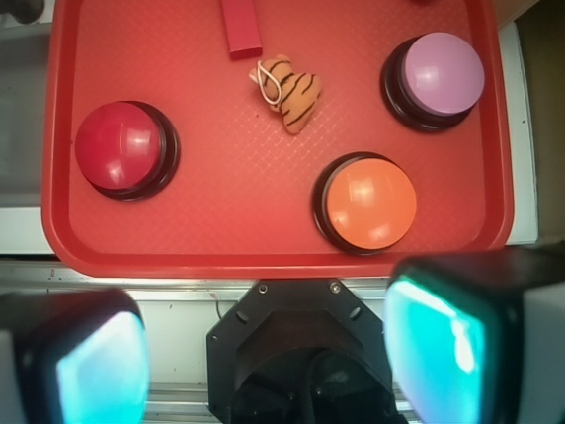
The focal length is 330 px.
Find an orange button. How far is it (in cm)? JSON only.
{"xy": [370, 197], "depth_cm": 25.2}
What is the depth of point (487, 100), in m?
0.286
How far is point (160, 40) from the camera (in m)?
0.292
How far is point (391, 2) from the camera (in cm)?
29.7
